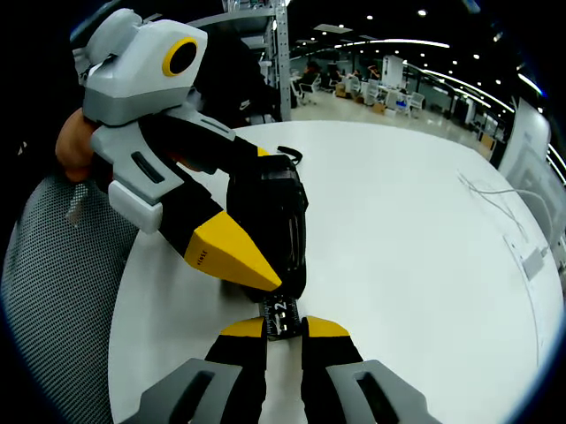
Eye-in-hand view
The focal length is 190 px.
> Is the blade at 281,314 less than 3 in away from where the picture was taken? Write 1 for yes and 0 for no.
0
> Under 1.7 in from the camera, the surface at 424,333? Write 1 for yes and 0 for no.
0
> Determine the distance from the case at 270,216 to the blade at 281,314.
2.5 in
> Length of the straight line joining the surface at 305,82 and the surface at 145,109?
Roughly 175.9 in.
